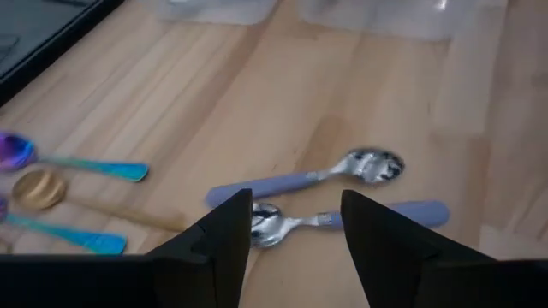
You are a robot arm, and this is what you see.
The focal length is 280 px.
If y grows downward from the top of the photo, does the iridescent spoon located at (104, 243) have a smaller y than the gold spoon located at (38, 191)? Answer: No
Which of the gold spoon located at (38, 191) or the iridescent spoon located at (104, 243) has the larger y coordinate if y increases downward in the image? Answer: The iridescent spoon
